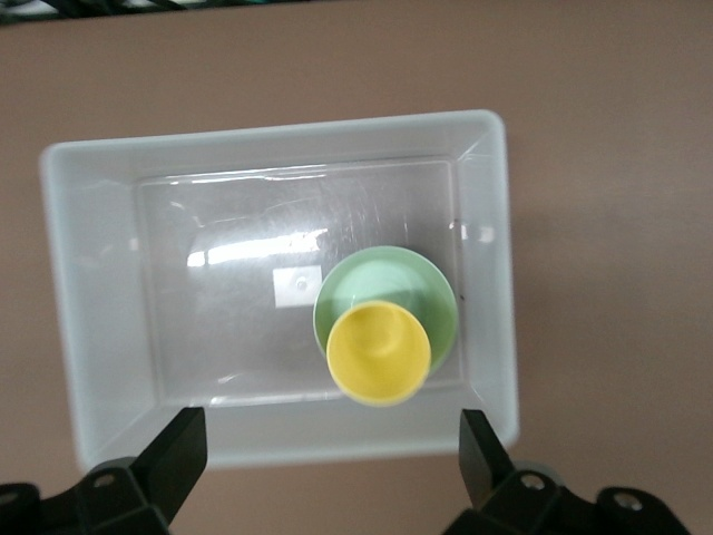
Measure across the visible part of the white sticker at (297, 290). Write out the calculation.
Physical span ≈ 3.5 cm
Edge pixels: (296, 268), (299, 305)
Apparent span = sqrt((299 - 296)^2 + (305 - 268)^2) = 37 px
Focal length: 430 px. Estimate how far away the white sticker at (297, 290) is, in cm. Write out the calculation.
Depth = focal length * physical span / apparent span = 430 * 3.5 / 37 = 40.7 cm
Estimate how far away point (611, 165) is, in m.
0.396
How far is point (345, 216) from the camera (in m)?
0.399
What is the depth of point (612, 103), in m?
0.391
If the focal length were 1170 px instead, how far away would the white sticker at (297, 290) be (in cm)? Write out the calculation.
Depth = focal length * physical span / apparent span = 1170 * 3.5 / 37 = 110.7 cm
